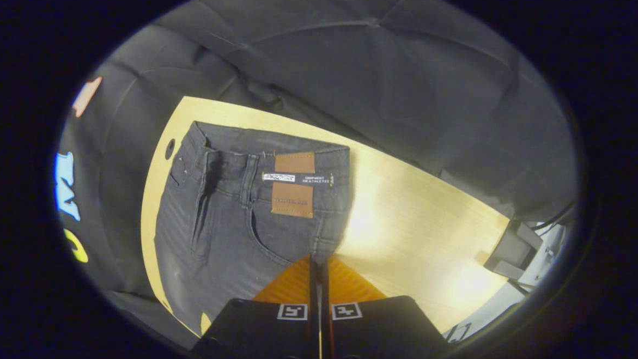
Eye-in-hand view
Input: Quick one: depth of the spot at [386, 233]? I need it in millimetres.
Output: 142
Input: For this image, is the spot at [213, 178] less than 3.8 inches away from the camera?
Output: no
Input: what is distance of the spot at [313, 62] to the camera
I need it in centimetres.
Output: 37.6
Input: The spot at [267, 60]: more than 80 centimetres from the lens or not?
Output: no
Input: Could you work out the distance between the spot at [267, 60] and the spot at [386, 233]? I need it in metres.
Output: 0.563
